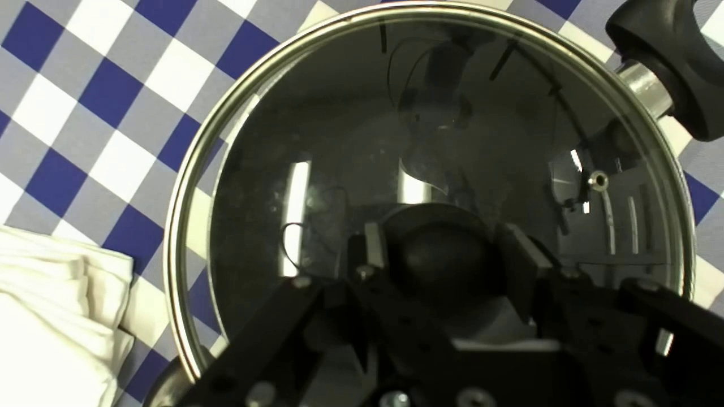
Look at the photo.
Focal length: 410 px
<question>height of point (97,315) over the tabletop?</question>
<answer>It's 1.6 cm up.</answer>
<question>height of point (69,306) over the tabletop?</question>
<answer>It's 2.9 cm up.</answer>
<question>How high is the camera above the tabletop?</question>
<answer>The camera is at 32.0 cm.</answer>
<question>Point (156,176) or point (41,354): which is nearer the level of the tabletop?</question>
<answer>It's point (156,176).</answer>
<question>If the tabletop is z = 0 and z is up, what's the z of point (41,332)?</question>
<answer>Its height is 4.1 cm.</answer>
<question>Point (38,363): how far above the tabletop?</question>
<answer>Its height is 4.3 cm.</answer>
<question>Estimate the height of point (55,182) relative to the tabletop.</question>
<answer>Its height is 0.0 cm.</answer>
